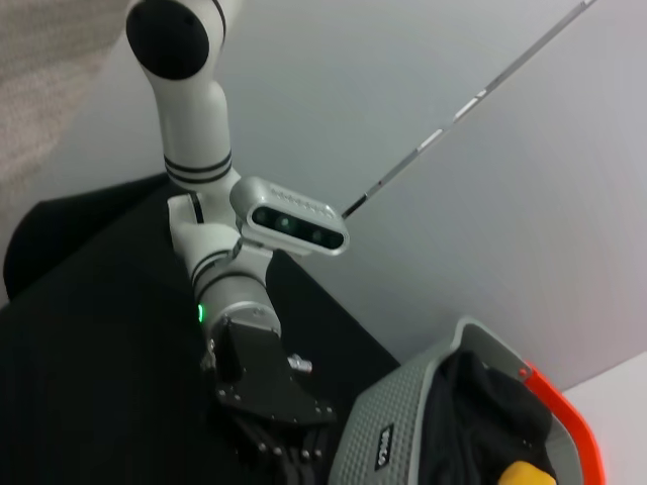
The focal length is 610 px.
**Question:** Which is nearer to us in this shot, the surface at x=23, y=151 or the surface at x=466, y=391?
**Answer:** the surface at x=466, y=391

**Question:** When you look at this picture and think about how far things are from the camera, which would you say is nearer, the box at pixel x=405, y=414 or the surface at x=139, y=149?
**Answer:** the box at pixel x=405, y=414

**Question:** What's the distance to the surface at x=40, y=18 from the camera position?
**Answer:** approx. 202.1 cm

